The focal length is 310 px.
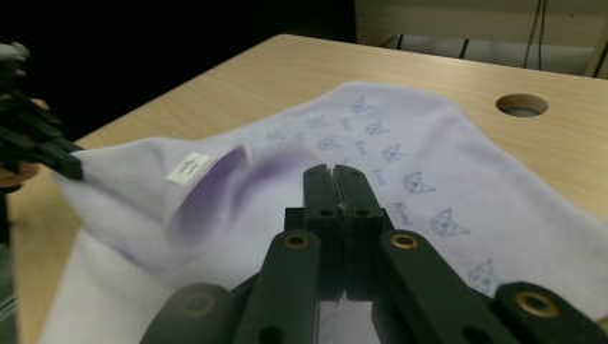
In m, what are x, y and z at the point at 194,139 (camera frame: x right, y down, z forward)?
(-0.164, -0.048, 0.467)

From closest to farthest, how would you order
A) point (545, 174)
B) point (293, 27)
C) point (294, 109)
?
point (545, 174) < point (294, 109) < point (293, 27)

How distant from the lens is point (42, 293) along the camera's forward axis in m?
0.315

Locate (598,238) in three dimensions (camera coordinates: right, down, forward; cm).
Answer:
(21.3, 4.8, 22.4)

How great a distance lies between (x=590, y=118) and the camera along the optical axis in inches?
12.28

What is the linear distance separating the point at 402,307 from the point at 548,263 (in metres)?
0.227

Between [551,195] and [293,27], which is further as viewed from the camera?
[293,27]

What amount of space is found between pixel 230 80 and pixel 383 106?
32.6cm

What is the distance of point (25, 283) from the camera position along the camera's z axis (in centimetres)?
33.1

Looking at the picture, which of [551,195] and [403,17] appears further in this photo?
[403,17]

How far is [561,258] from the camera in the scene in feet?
0.720

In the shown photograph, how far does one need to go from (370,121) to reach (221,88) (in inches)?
12.51

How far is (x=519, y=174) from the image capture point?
0.911ft

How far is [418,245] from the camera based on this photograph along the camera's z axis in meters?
0.069

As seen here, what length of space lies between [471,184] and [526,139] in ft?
0.284

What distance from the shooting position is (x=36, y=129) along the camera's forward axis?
0.996ft

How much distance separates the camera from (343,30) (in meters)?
1.334

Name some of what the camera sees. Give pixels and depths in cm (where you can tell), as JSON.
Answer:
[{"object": "towel", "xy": [416, 142], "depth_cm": 33.8}, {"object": "white label", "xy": [188, 166]}]
